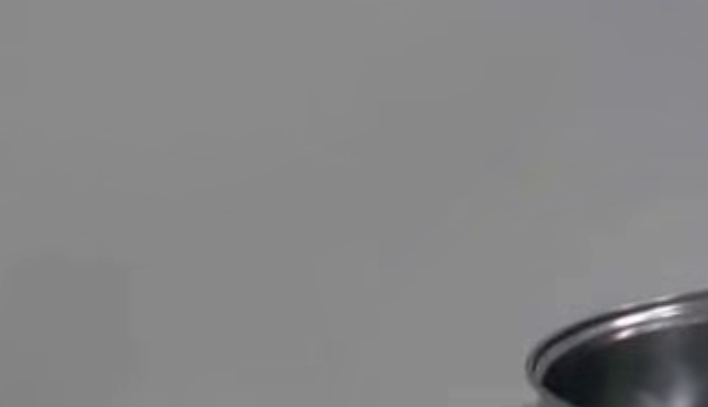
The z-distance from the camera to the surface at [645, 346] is 0.447 meters.
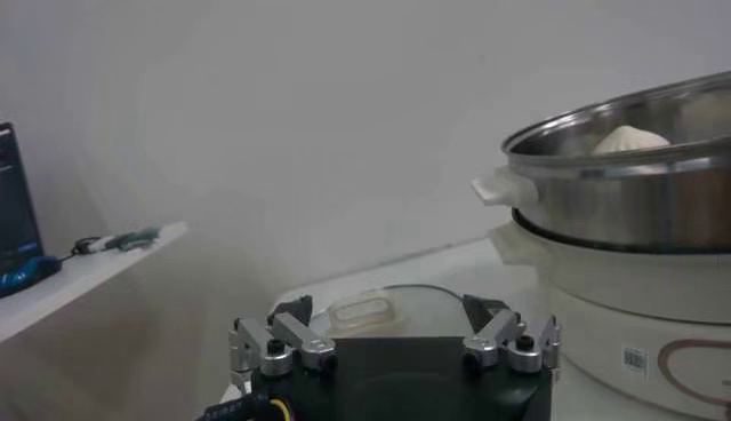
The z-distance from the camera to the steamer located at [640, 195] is 0.243 meters.
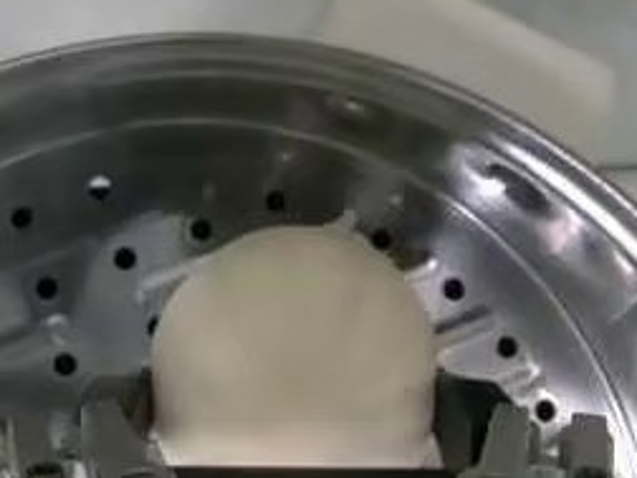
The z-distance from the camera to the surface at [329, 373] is 0.213 meters.
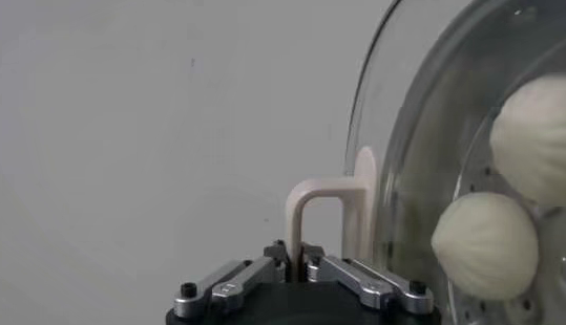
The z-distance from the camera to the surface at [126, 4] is 0.505 meters.
